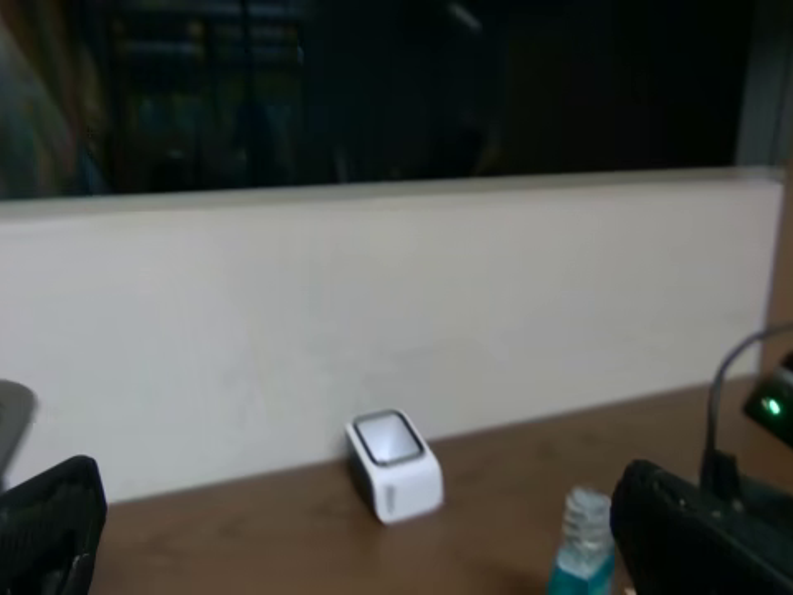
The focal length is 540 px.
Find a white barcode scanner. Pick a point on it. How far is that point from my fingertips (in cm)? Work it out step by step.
Where the fingertips would meet: at (348, 488), depth: about 9.5 cm
White barcode scanner: at (395, 471), depth: about 62.2 cm
Ahead = object depth - fingertip depth = 62.2 - 9.5 = 52.7 cm
Right of the fingertips: about 5.0 cm
Down from the fingertips: about 16.7 cm
Distance = sqrt(ahead^2 + right^2 + down^2) = sqrt(52.7^2 + 5.0^2 + 16.7^2) = 55.5 cm
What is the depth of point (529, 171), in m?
0.81
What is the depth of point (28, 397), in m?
0.32
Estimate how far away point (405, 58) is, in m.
0.71
